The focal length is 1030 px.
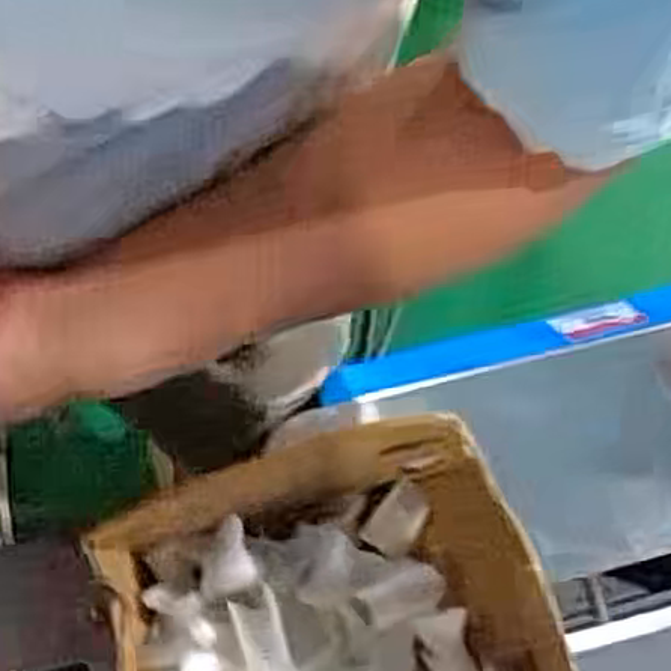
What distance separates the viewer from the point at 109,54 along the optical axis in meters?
0.341

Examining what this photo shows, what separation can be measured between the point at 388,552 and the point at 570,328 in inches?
11.60

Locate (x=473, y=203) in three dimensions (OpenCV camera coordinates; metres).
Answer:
(0.055, -0.052, 0.427)

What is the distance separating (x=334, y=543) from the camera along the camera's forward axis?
62.1cm

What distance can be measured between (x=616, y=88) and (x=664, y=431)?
0.450 metres

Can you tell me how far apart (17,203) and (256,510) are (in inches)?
10.98

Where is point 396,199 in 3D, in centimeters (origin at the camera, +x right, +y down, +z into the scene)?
(2.5, -5.5, 44.1)

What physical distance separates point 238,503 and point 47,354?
0.235m

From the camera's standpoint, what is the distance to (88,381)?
419mm

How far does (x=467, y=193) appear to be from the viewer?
0.429 meters

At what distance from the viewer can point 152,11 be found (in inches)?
12.68

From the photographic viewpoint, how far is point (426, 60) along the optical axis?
441mm

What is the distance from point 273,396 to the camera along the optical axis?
752mm

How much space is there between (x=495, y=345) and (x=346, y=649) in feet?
1.147

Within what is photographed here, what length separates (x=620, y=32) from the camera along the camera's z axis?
1.146 ft

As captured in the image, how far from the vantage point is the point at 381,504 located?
2.130 ft

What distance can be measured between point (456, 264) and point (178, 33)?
0.152m

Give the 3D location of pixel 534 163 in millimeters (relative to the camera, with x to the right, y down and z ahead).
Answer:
(77, -65, 415)
